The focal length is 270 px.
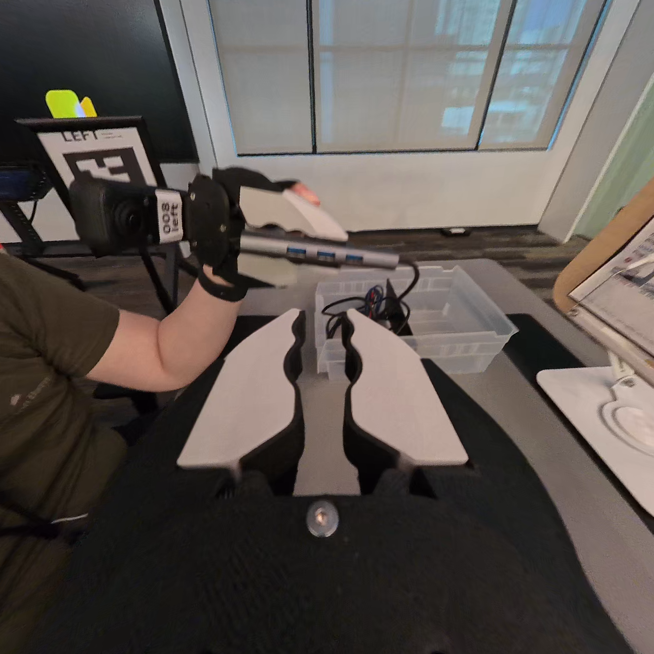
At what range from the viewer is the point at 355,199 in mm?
2756

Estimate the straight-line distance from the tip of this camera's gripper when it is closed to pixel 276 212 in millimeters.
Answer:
102

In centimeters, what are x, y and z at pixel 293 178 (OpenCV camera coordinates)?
(-31.4, -140.8, 259.8)

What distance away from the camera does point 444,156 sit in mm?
2593

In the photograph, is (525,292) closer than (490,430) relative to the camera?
No

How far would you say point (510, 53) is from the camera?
2.24m

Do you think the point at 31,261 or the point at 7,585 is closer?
the point at 7,585

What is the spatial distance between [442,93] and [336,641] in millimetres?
3262

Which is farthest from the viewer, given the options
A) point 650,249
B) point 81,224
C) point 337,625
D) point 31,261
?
point 31,261

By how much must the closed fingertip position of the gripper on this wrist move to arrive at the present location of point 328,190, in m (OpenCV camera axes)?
(0.020, -1.326, 2.542)

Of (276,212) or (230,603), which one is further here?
(276,212)

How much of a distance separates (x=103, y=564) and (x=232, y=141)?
9.764ft

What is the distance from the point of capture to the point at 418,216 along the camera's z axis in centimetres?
290.2

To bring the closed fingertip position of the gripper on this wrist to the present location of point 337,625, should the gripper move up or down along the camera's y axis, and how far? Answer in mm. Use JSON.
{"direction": "down", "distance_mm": 49}

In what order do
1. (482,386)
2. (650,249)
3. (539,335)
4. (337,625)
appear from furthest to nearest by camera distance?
1. (539,335)
2. (482,386)
3. (650,249)
4. (337,625)

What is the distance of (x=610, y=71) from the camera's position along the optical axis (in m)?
2.26

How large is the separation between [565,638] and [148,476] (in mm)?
77

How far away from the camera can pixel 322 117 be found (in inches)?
94.26

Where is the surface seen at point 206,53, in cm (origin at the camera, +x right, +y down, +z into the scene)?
(-89.8, -204.5, 205.3)

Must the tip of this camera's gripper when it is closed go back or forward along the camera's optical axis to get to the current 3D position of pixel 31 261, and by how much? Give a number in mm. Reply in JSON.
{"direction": "forward", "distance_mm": 1615}

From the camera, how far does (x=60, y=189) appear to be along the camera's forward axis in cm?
66.2

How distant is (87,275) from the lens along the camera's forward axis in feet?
7.49

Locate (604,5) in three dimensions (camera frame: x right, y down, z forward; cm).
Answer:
(212.8, -246.5, 210.2)

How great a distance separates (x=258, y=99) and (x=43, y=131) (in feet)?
7.36

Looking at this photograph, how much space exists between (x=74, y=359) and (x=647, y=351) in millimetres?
670

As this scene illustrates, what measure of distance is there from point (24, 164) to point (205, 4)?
1.77 m

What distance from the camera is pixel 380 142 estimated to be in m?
2.54
